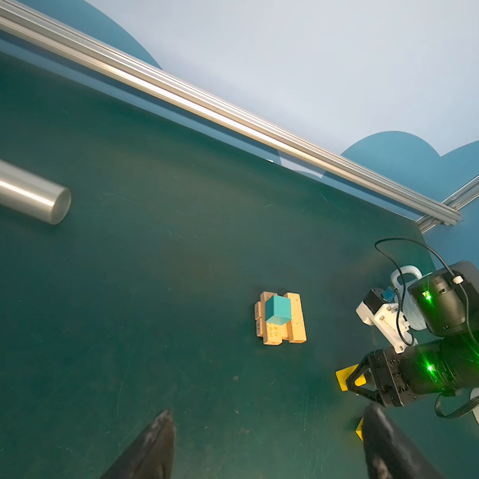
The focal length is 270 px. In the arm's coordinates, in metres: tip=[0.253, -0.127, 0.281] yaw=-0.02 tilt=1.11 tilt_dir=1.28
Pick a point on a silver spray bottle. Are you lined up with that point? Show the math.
Silver spray bottle: at (2, 185)
Going straight down, the gripper lands at: (148, 443)
Error right in the image ≈ -0.209 m
Error up in the image ≈ 0.225 m
Image right, in the arm's axes = (cos(yaw), sin(yaw)) = (cos(-0.02), sin(-0.02)) = (1.000, -0.020)
Image up, in the arm's axes = (-sin(yaw), cos(yaw)) = (0.020, 1.000)
Move = error right × image right + error up × image up = -0.209 × (1.000, -0.020) + 0.225 × (0.020, 1.000) = (-0.204, 0.229) m
Goal = tip + move = (0.253, -0.127) + (-0.204, 0.229) = (0.049, 0.102) m
Distance to move = √((-0.204)² + 0.229²) = 0.307 m
Lined up (within 0.02 m)? 0.307 ≥ 0.02, so no
